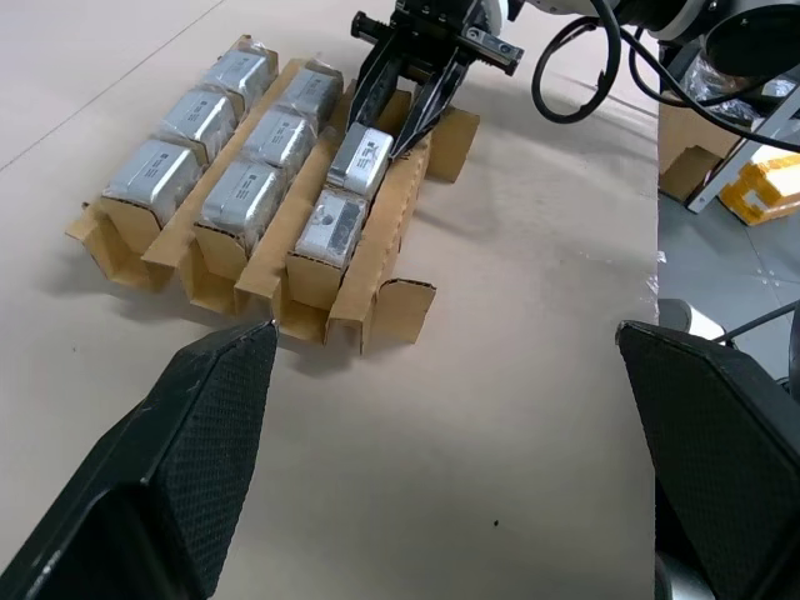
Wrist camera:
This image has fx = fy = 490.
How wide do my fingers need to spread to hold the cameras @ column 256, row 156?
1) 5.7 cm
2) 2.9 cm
2
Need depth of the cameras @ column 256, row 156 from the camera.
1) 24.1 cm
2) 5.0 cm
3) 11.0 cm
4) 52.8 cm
1
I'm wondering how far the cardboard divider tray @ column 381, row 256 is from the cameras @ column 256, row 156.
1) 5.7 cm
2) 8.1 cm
2
